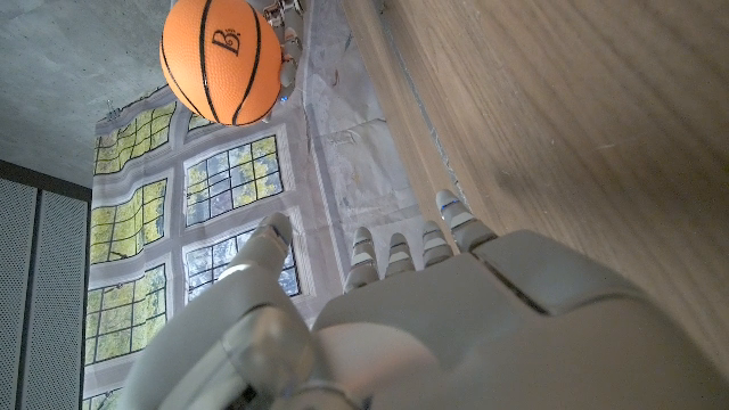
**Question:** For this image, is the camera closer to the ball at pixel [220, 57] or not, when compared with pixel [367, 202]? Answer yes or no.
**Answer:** yes

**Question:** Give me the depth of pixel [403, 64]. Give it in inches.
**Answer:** 13.8 inches

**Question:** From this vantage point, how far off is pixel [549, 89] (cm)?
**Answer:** 12.9 centimeters

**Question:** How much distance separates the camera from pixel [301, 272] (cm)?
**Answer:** 55.2 centimeters

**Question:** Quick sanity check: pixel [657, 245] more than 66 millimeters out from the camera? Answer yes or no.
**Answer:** yes

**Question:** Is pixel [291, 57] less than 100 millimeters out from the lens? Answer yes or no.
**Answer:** no

